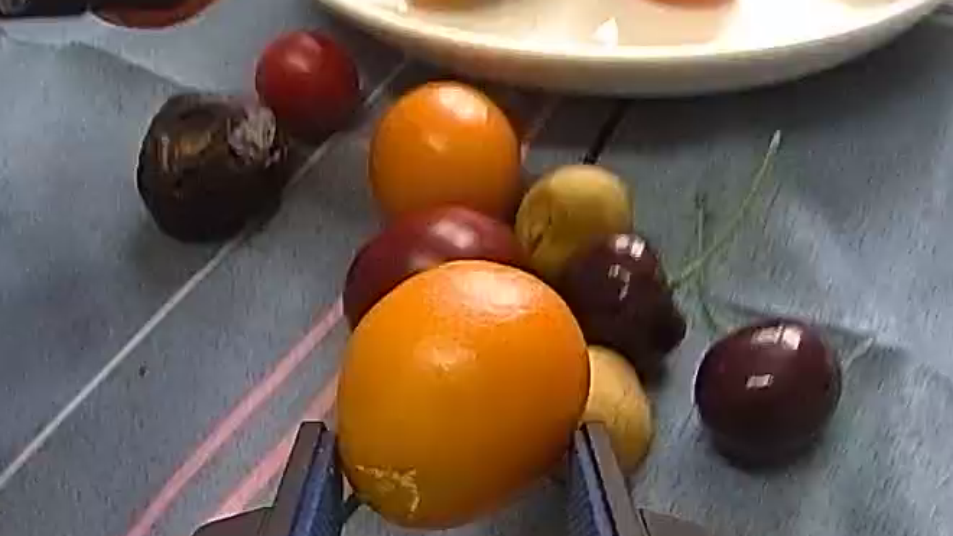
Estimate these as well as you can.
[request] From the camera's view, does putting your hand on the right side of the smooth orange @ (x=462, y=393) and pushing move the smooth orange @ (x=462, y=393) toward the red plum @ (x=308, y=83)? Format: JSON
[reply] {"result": "yes"}
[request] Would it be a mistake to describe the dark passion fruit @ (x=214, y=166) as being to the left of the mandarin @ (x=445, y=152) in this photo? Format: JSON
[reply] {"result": "no"}
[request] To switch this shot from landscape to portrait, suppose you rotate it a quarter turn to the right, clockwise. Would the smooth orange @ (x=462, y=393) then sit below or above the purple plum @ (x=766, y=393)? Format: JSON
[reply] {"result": "above"}
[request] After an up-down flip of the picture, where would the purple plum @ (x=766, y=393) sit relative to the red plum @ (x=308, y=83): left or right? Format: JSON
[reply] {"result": "right"}
